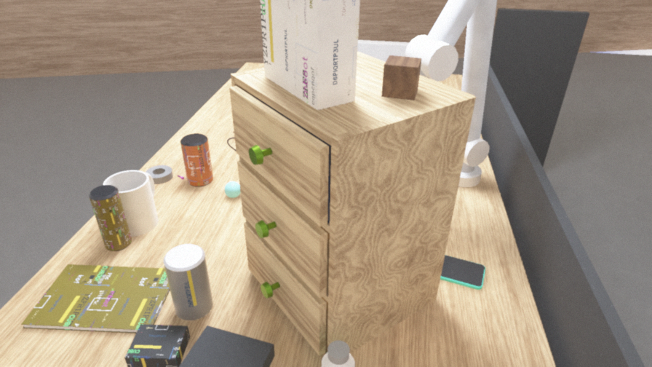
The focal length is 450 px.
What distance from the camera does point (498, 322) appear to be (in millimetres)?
786

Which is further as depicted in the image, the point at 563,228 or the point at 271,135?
the point at 563,228

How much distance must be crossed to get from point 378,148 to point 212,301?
17.43 inches

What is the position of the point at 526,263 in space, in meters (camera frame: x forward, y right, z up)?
(0.966, 0.428, -0.172)

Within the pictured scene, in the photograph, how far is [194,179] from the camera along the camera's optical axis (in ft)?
3.71

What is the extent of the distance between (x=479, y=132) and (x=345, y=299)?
2.073ft

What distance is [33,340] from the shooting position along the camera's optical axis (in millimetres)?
744

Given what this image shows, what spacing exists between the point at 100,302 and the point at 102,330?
0.198 ft

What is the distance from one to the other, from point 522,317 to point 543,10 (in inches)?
75.65

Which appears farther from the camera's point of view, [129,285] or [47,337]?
[129,285]

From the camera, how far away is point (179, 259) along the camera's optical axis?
0.73 meters

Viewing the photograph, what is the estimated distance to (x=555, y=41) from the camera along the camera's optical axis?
227.2cm

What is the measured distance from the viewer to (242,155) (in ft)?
2.36

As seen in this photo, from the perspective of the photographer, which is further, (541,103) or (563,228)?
(541,103)

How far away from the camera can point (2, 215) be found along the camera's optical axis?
227.3 cm

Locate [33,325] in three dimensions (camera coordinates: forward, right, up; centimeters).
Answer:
(75.9, -49.1, -23.8)

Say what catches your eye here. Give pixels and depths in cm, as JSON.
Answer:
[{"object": "cube", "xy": [401, 77], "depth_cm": 59.7}, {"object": "box", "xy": [158, 346], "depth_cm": 70.3}, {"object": "book", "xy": [101, 299], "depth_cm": 80.8}, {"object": "can", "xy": [196, 159], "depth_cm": 110.1}]

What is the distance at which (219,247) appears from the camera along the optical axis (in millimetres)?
946
